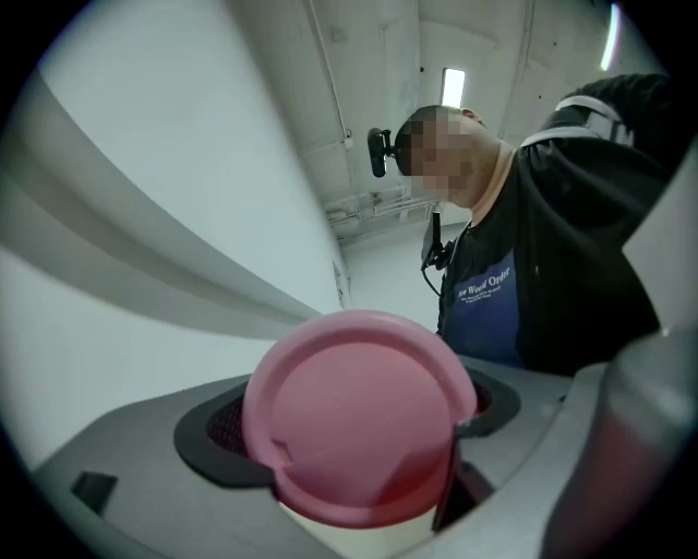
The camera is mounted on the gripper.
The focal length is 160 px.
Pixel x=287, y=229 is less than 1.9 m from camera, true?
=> yes
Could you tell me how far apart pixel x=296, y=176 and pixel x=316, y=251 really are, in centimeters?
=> It comes to 62.8 cm.
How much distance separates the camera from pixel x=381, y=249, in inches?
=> About 113.2 in from the camera.
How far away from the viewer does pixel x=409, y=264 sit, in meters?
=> Pixel x=409, y=264 sits about 2.687 m away.
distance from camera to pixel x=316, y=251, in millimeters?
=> I'd estimate 1283 mm.
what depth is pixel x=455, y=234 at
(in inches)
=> Roughly 110.9 in from the viewpoint.
